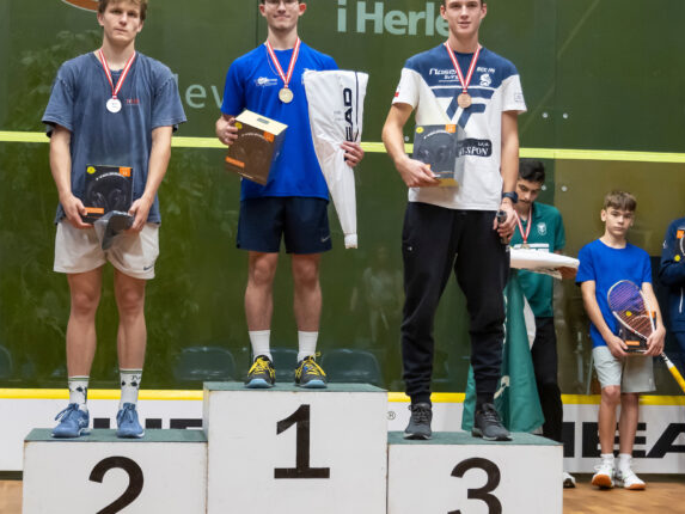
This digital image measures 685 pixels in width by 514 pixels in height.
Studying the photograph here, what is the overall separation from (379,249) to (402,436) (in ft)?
6.37

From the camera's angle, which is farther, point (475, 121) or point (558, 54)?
point (558, 54)

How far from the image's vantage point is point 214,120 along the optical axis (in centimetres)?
544

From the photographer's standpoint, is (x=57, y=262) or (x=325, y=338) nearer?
(x=57, y=262)

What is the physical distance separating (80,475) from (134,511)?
0.23 meters

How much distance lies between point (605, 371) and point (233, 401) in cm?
261

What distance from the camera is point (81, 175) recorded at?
3577mm

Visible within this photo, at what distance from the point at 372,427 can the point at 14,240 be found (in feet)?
8.54

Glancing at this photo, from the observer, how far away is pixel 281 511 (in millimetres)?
3567

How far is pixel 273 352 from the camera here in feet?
17.7

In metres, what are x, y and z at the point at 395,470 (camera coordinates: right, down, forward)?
(0.19, 0.79, 3.60)

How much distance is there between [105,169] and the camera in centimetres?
355

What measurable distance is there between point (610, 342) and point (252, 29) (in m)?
2.64

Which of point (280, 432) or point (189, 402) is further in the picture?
point (189, 402)

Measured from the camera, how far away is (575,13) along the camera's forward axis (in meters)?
5.74

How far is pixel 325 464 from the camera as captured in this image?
3.61 metres

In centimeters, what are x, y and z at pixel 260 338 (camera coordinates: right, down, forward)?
(-34, 33, 396)

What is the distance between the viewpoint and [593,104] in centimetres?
574

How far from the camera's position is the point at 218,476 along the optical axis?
3546 millimetres

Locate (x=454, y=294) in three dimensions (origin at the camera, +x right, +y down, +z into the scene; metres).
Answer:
(0.64, 0.21, 5.57)

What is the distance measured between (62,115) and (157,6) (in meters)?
2.03
